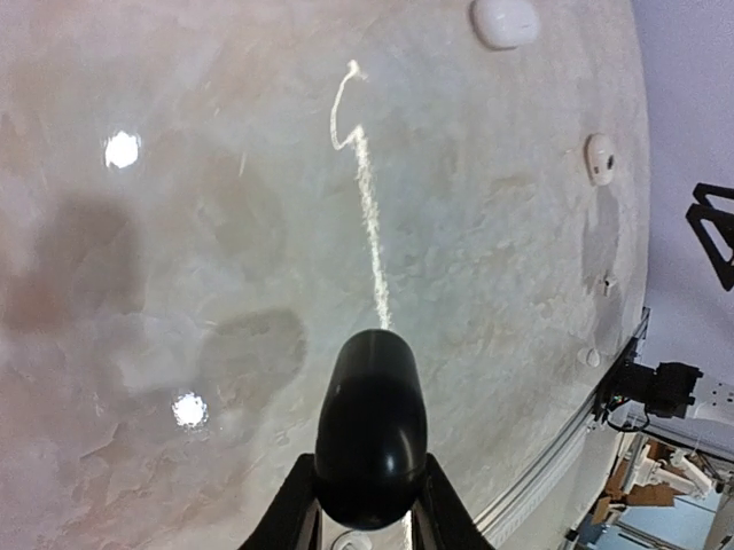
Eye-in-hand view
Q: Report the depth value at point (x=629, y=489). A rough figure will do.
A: Roughly 1.08 meters from the viewpoint.
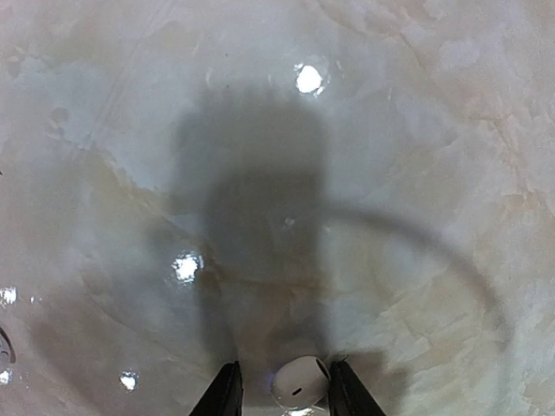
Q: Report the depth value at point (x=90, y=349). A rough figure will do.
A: Roughly 0.09 meters from the viewpoint.
